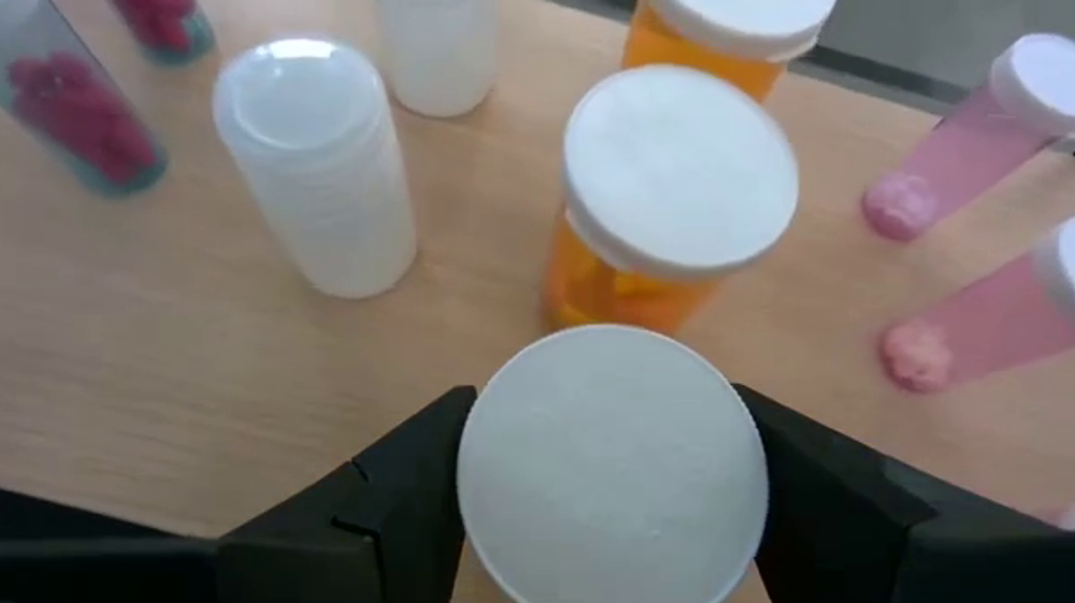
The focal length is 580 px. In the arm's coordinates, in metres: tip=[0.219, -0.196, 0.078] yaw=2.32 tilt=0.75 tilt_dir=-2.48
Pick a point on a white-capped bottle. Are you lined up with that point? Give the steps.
White-capped bottle: pixel (613, 411)
Where the gripper would land if lowered straight down: (613, 419)
Offset right in the image ≈ -0.004 m
Offset up in the image ≈ -0.004 m
Image right, in the arm's axes = (cos(yaw), sin(yaw)) = (cos(2.32), sin(2.32)) = (-0.681, 0.732)
Image up, in the arm's axes = (-sin(yaw), cos(yaw)) = (-0.732, -0.681)
Move = offset right * image right + offset up * image up = -0.004 * (-0.681, 0.732) + (-0.004) * (-0.732, -0.681) = (0.006, 0.000) m
New position = tip + move = (0.219, -0.196) + (0.006, 0.000) = (0.225, -0.196) m
Distance to move = sqrt(0.006^2 + 0.000^2) = 0.006 m
Lined up (within 0.02 m)? 0.006 < 0.02, so yes
